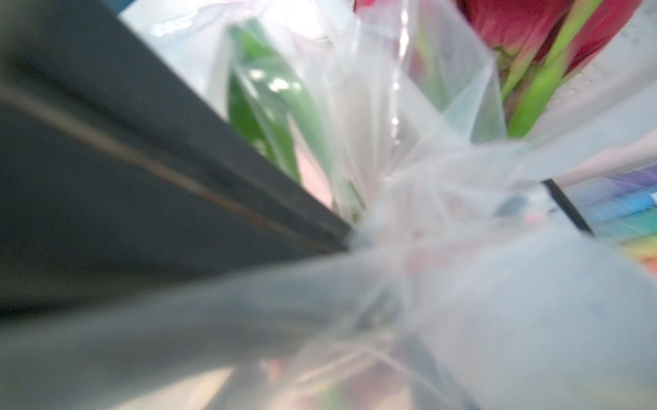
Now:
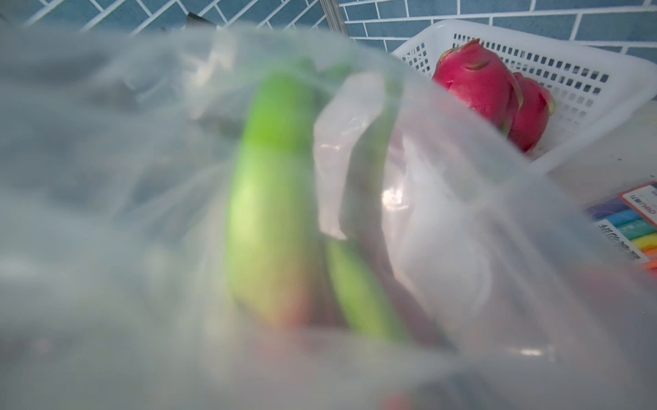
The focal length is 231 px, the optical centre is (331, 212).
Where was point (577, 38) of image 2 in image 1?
out of view
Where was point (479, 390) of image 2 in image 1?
moved
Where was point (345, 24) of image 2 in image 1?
out of view
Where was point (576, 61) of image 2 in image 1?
out of view
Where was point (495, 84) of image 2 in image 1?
out of view
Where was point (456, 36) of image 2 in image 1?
out of view
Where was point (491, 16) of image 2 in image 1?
out of view
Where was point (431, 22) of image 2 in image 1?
out of view
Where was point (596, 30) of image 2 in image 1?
out of view
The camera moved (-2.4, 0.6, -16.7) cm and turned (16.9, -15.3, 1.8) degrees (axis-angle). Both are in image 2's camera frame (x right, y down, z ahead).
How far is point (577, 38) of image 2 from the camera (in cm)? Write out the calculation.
Match in image 1: out of view, so can't triangulate
Depth: about 34.6 cm
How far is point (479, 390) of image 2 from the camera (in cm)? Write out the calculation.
Match in image 1: it moved, so can't triangulate
Depth: about 6.5 cm
